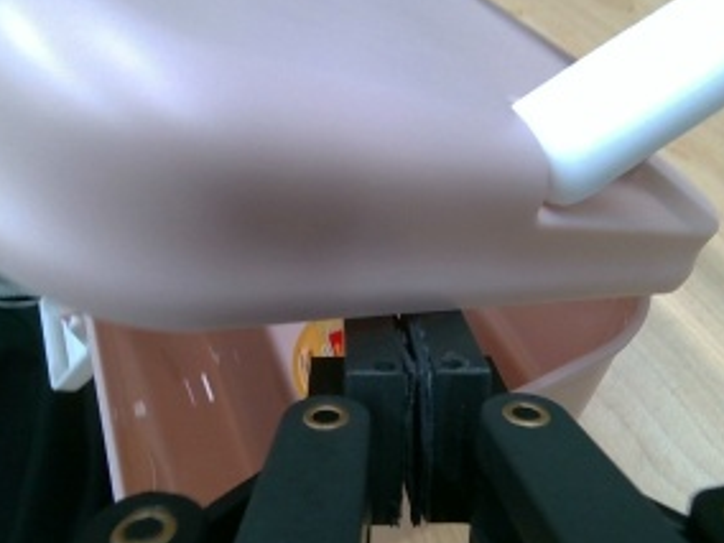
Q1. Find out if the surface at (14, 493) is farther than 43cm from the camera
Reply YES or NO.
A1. NO

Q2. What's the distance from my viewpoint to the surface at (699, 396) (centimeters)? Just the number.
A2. 25.4

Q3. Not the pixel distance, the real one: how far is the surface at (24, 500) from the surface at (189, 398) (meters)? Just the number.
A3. 0.085

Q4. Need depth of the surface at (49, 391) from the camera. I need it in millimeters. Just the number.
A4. 285

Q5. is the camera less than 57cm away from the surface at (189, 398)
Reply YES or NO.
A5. YES

